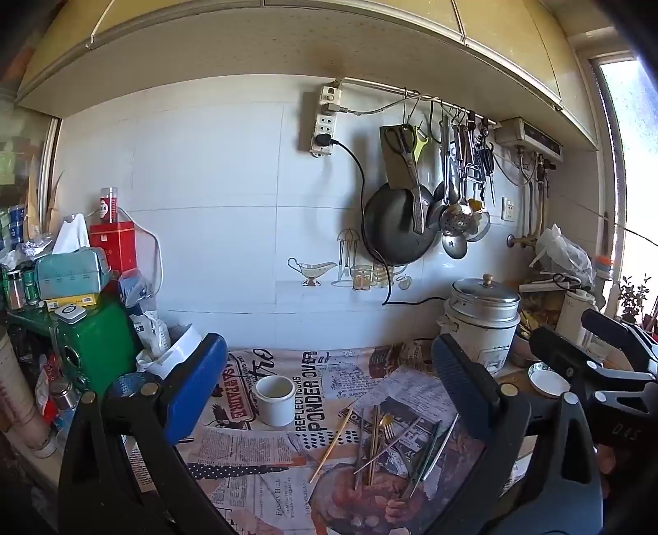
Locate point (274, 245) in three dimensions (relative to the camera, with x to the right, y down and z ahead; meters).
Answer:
(-0.146, -0.052, 0.661)

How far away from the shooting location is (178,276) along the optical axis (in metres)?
0.62

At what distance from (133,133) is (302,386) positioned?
89.1 centimetres

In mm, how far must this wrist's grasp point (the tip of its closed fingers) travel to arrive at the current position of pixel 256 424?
501

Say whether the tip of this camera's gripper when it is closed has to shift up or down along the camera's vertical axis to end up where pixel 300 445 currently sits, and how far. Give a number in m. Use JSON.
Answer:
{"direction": "down", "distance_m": 0.340}

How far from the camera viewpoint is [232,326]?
68.4 cm

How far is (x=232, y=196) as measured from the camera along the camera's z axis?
612mm

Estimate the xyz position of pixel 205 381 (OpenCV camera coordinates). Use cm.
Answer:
(-4.9, 4.6, 8.4)

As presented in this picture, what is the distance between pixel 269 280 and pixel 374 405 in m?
0.43

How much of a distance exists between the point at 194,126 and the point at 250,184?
0.804 feet

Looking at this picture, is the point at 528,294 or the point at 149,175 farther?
the point at 528,294

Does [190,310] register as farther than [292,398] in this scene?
Yes

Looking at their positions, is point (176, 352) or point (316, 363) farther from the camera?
point (316, 363)

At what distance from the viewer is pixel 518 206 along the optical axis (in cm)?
79.5

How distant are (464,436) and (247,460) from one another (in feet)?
1.56

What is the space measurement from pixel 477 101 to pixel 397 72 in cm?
27.7

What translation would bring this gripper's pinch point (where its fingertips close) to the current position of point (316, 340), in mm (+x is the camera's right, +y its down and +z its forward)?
(-38, 193, 611)

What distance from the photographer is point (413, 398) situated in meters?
0.58

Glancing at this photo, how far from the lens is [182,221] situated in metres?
0.60

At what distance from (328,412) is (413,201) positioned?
1.854ft

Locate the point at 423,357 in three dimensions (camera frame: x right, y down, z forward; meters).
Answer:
(0.295, 0.290, 0.719)

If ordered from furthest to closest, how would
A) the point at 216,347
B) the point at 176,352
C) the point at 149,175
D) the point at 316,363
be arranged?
the point at 316,363 > the point at 149,175 > the point at 176,352 > the point at 216,347

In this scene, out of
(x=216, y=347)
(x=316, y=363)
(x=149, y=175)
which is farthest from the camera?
(x=316, y=363)

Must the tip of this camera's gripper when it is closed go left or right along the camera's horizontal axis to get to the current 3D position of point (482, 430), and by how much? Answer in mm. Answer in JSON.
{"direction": "right", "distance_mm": 50}

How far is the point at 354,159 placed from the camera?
25.48 inches

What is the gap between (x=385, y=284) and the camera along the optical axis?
2.449 ft

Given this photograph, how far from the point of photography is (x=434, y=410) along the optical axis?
1.729 ft
